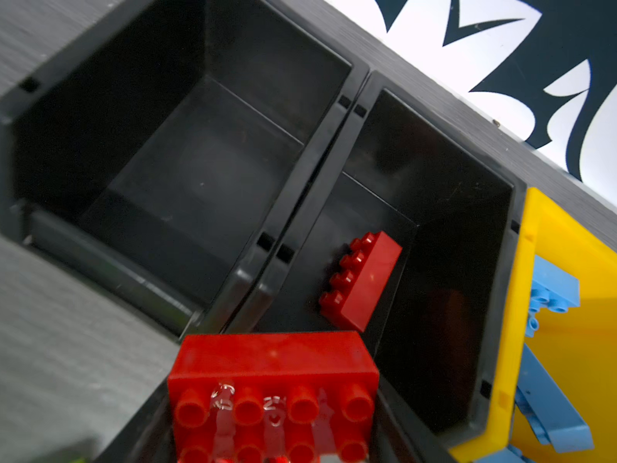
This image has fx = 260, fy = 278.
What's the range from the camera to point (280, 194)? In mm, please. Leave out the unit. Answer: 120
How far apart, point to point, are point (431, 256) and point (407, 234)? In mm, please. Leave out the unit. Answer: 36
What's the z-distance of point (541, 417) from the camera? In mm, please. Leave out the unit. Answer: 175
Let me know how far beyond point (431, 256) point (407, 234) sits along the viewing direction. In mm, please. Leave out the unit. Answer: 32
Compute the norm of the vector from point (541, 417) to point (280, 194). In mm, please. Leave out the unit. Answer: 201
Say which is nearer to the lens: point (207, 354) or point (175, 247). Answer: point (207, 354)
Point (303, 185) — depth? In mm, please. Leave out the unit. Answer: 126
